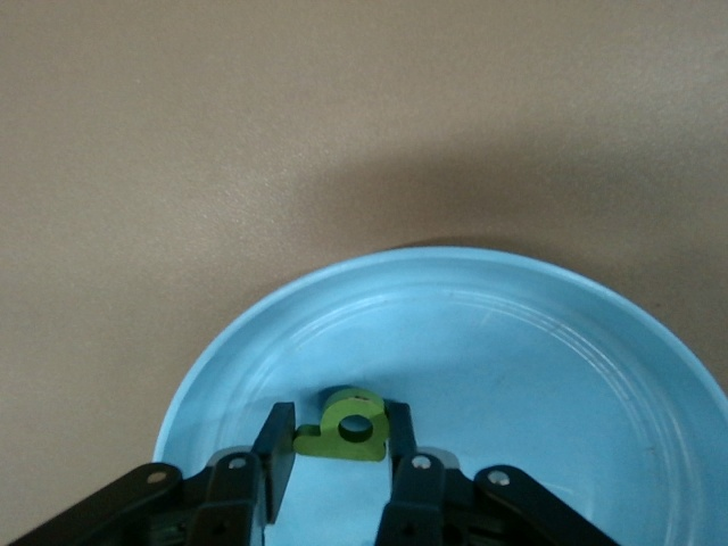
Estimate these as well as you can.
depth of the spot at pixel [214, 444] = 16.5 cm
distance camera to the spot at pixel [155, 255] = 16.7 cm
range the spot at pixel [155, 255] to the spot at pixel [645, 388] = 18.0 cm
